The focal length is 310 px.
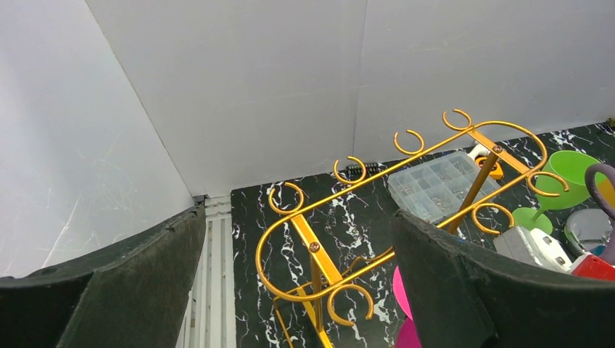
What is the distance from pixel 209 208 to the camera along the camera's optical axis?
30.42 inches

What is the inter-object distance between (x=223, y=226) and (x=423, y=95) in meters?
0.531

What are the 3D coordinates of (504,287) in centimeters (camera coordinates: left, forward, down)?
(-4.4, 6.7, 2.4)

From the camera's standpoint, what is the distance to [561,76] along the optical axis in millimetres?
700

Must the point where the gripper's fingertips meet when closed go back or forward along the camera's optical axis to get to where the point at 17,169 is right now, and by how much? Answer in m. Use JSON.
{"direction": "forward", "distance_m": 0.129}

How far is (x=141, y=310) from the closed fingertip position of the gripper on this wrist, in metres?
0.077

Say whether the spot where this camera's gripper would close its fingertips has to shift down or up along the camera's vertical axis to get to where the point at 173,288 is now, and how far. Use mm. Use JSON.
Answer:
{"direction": "down", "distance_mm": 23}

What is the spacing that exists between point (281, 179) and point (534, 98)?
24.81 inches

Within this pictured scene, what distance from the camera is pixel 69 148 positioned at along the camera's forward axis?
0.354m

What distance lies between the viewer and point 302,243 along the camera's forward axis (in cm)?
65.3

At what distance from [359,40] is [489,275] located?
0.559 metres

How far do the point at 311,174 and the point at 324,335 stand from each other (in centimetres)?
39.1

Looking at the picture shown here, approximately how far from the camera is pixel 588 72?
70.4 cm

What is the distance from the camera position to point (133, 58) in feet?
1.701

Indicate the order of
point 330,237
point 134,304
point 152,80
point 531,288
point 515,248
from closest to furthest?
1. point 531,288
2. point 134,304
3. point 515,248
4. point 152,80
5. point 330,237

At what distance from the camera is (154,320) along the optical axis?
0.099m

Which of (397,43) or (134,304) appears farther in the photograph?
(397,43)

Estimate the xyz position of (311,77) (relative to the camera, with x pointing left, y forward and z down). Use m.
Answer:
(-0.018, 0.597, -0.188)

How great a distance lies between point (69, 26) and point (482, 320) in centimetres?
51.8

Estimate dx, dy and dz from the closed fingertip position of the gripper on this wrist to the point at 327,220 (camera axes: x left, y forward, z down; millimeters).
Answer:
(-59, 541, 77)

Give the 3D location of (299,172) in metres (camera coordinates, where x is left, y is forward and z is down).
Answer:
(0.007, 0.775, -0.010)

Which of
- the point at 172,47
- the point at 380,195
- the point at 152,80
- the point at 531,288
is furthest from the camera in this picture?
the point at 380,195

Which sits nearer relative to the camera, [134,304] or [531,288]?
[531,288]

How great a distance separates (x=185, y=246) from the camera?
0.409ft

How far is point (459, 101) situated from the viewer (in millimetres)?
700

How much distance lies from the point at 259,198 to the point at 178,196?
0.182 m

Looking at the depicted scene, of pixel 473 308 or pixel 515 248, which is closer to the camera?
pixel 473 308
